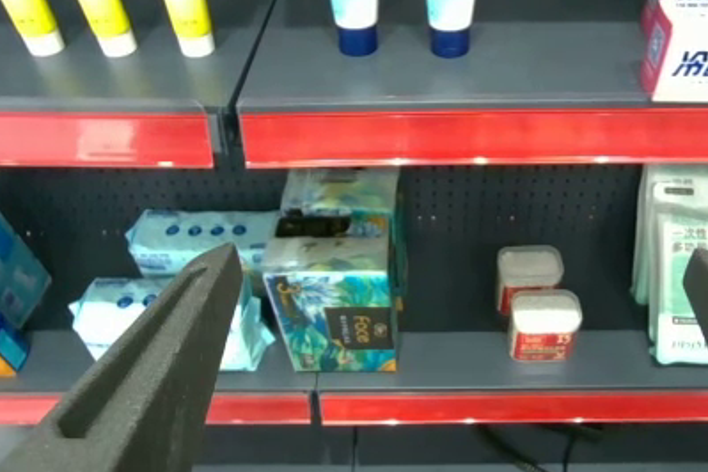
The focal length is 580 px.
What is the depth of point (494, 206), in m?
0.819
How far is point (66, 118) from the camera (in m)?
0.425
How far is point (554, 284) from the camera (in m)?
0.750
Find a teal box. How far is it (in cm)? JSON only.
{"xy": [323, 272], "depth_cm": 59.5}
